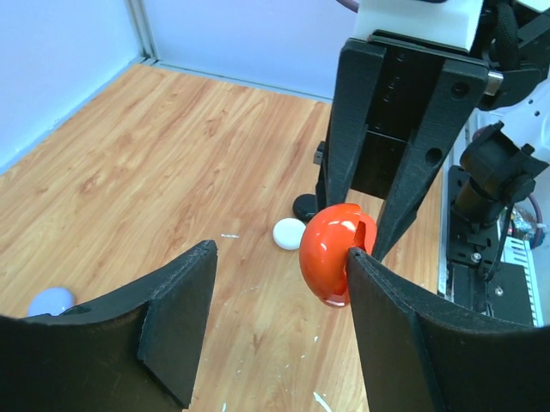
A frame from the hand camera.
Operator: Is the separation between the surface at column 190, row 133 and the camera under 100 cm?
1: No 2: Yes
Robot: 2
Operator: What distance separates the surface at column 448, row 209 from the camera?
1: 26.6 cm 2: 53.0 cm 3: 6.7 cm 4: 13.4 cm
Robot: 2
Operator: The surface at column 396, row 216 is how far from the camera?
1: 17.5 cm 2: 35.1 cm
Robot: 1
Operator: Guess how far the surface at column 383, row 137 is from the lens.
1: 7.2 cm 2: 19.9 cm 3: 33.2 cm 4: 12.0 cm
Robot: 2
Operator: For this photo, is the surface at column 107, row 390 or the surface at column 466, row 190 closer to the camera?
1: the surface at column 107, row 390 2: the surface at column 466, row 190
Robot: 1
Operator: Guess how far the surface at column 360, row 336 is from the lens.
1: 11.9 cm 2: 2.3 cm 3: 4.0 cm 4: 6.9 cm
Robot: 1
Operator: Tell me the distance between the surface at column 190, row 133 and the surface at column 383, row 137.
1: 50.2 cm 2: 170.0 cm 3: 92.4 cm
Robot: 1
